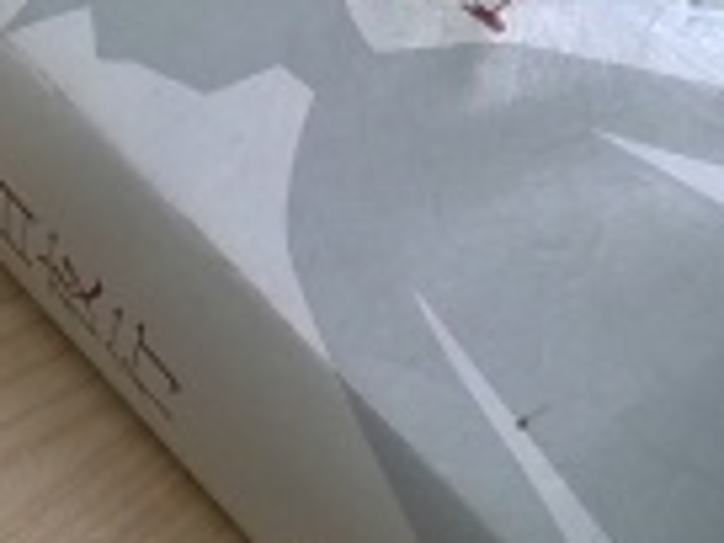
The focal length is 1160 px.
(1) In the actual world, the spot at column 103, row 210 is how far from the spot at column 417, row 412? No need to be exact.
Solution: 4 centimeters
(2) Please give distance of the spot at column 87, row 433 from the spot at column 652, row 226. No need to be exact.
Solution: 7 centimeters
(3) Which is closer to the camera if you compare the spot at column 620, row 13 and the spot at column 417, row 412?
Solution: the spot at column 417, row 412
(4) Tell me how far into the scene the spot at column 103, row 210 sits, measured from the camera. No need to be exact.
Solution: 12 centimeters
(5) What distance separates the spot at column 98, row 157 from the spot at column 620, row 13? No need to be exact.
Solution: 6 centimeters
(6) How far off is the spot at column 87, row 433 from whoever took this picture? No need to be exact.
Solution: 14 centimeters
